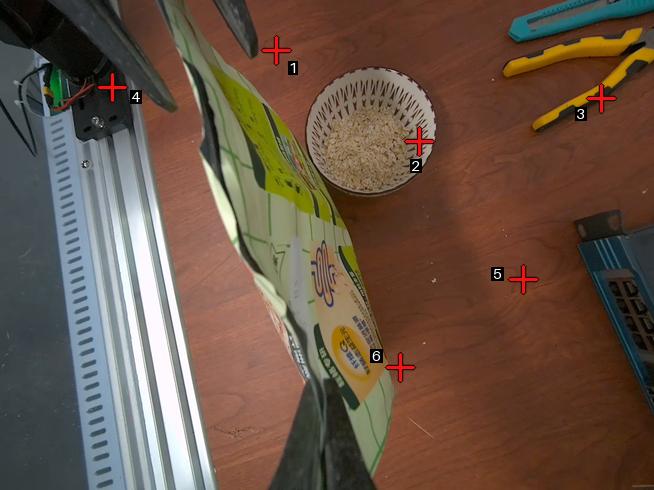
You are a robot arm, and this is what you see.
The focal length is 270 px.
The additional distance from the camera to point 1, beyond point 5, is 2.5 in.
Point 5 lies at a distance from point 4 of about 19.8 in.
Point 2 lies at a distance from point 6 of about 7.9 in.
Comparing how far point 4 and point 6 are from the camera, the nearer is point 6.
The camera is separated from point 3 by 10.6 in.
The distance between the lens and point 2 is 10.1 in.
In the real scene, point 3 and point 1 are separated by 13.6 in, point to point.
